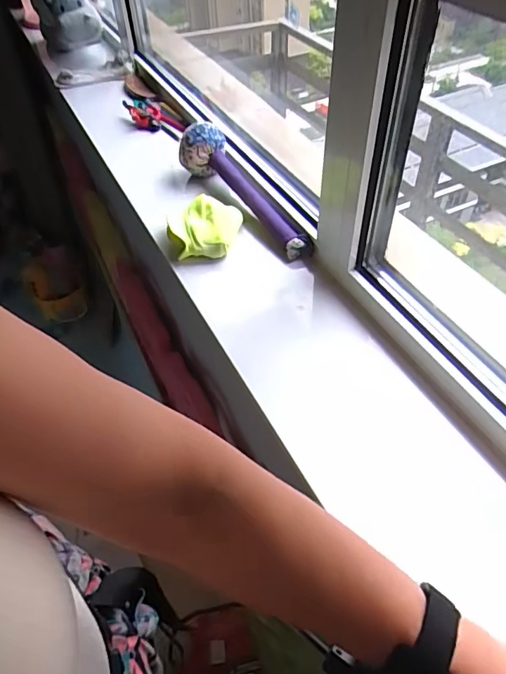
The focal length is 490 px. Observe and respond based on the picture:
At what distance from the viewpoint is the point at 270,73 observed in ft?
5.800

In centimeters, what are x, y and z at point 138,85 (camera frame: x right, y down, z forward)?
(-24.6, -54.0, 105.2)

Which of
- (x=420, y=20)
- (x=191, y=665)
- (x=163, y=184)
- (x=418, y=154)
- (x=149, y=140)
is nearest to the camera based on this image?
(x=420, y=20)

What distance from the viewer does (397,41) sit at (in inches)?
17.28

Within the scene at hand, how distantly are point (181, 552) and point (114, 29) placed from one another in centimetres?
131.2

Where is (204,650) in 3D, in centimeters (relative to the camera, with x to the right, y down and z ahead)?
(-11.7, 76.1, 119.2)

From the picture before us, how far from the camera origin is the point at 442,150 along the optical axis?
1.420 metres

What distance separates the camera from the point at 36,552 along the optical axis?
219mm

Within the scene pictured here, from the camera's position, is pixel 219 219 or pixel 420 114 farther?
pixel 420 114

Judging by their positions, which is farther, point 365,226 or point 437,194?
point 437,194

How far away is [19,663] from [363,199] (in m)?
0.516

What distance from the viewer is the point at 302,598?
30.1 cm

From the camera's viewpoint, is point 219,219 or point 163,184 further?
point 163,184

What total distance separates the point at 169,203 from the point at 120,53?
19.70 inches

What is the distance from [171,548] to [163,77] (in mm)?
1048

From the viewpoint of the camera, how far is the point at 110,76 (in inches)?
42.76

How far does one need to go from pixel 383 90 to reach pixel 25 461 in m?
0.450

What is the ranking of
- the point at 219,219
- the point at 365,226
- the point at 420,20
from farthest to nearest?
the point at 219,219
the point at 365,226
the point at 420,20

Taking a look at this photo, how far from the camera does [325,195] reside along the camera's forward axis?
26.13 inches

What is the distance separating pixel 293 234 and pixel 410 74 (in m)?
0.266

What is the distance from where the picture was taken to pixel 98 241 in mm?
1645

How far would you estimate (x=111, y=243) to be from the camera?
1507 millimetres

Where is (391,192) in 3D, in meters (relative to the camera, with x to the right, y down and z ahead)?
(0.165, -0.171, 0.582)
